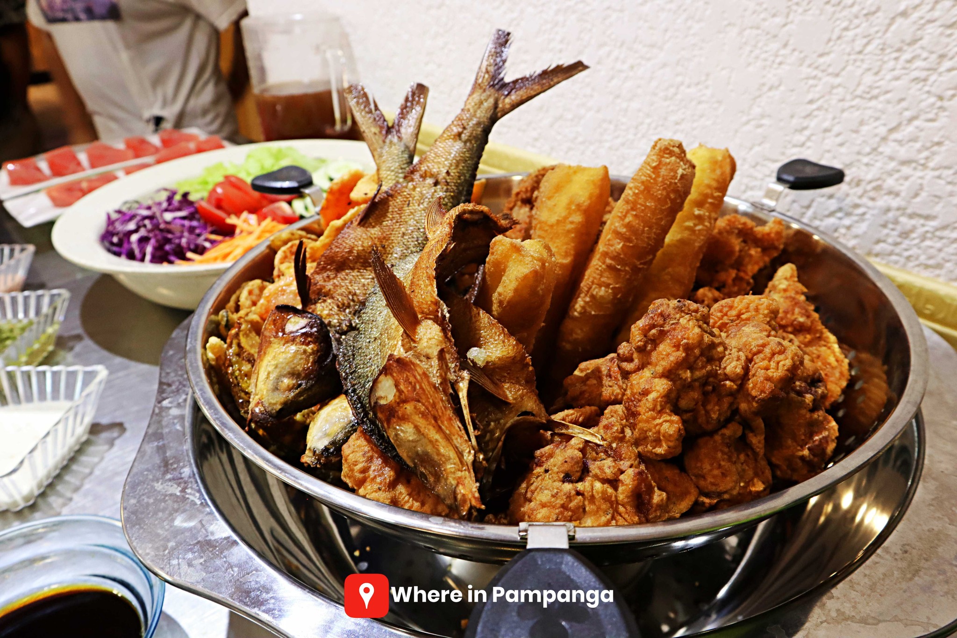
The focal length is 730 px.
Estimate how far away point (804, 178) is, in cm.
41.9
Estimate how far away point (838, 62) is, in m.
0.46
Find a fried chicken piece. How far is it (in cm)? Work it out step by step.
Position in the image: (600, 482)
Endpoints: (520, 484), (690, 480)
Span in the image = √((690 - 520)² + (484 - 480)²) = 170 px
Real span ≈ 6.8 cm
Depth = focal length · real span / span in the image = 730 · 6.8 / 170 = 29.2 cm
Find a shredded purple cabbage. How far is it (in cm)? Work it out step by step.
Position in the image: (157, 230)
Endpoints: (100, 235), (209, 227)
Span in the image = √((209 - 100)² + (235 - 227)²) = 109 px
Real span ≈ 9.8 cm
Depth = focal length · real span / span in the image = 730 · 9.8 / 109 = 65.6 cm
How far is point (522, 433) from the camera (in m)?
0.32
